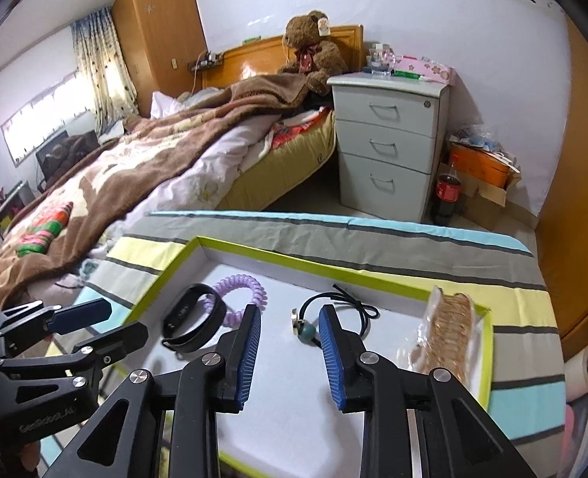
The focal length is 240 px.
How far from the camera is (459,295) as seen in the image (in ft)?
0.419

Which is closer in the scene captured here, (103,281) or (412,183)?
(103,281)

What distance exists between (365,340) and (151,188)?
0.598 meters

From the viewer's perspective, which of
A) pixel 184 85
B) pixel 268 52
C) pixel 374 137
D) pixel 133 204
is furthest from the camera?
pixel 184 85

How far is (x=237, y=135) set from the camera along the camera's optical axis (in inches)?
26.47

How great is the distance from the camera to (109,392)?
0.144m

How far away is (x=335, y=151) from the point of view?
0.944 m

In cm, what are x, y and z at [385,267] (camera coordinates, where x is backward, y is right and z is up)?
(-21.6, 8.6, -2.6)

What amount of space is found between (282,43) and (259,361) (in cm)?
158.7

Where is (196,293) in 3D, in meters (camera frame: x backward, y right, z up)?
(-0.202, -0.087, -0.048)

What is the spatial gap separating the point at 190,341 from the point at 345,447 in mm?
135

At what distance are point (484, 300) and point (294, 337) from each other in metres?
0.178

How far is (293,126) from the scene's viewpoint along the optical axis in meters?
0.831

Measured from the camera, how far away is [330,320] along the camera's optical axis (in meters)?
0.103

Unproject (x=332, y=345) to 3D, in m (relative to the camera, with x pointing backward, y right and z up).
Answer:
(-0.086, 0.015, -0.041)

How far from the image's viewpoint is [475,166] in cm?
76.3

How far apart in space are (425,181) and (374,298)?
0.759 metres

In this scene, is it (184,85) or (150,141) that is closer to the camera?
(150,141)

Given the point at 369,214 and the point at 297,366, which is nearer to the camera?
the point at 297,366

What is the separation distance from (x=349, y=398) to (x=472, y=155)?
41.89 inches

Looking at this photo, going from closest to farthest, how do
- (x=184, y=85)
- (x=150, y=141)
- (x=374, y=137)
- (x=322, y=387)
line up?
(x=322, y=387)
(x=374, y=137)
(x=150, y=141)
(x=184, y=85)

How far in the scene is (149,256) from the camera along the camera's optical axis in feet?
0.904

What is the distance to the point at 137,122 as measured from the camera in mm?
1471
